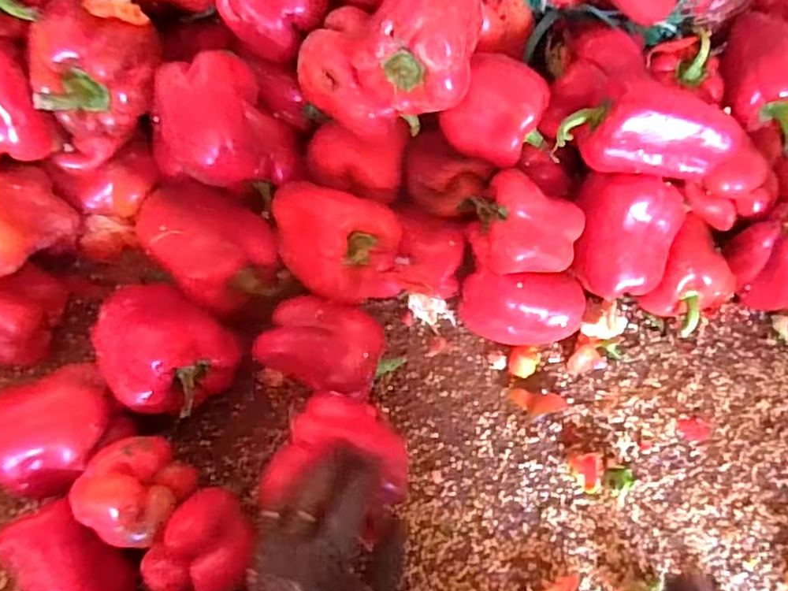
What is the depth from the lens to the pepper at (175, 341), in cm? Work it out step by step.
Edges: (92, 349), (242, 349)
Physical span across the view ≈ 13.2 cm
Span in the image = 242 - 92 = 150 px
Focal length ≈ 590 px
Depth = focal length × physical span / span in the image = 590 × 13.2 / 150 = 51.9 cm
